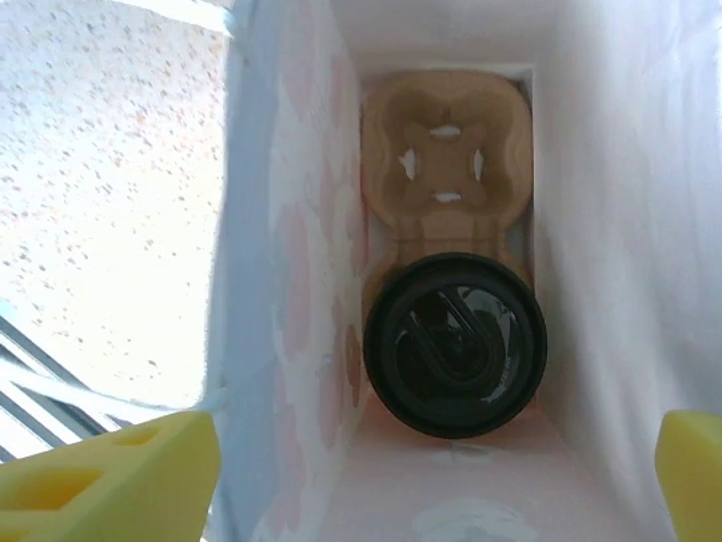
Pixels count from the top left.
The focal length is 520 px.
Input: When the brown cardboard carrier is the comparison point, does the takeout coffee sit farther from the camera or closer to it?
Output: closer
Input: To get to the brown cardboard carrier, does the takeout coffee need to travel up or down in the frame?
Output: up
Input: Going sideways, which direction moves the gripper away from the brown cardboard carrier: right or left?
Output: left
